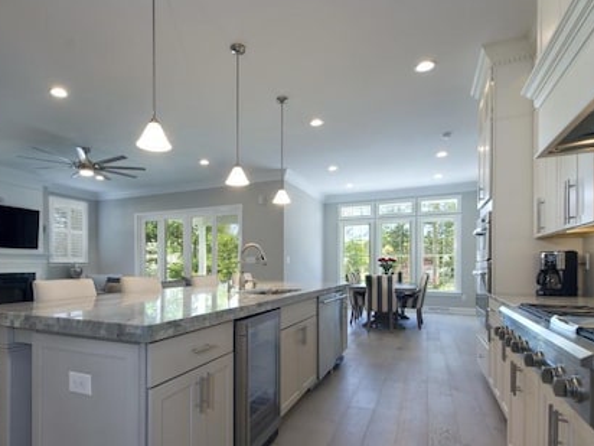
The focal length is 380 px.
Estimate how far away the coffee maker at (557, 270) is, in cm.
246.1
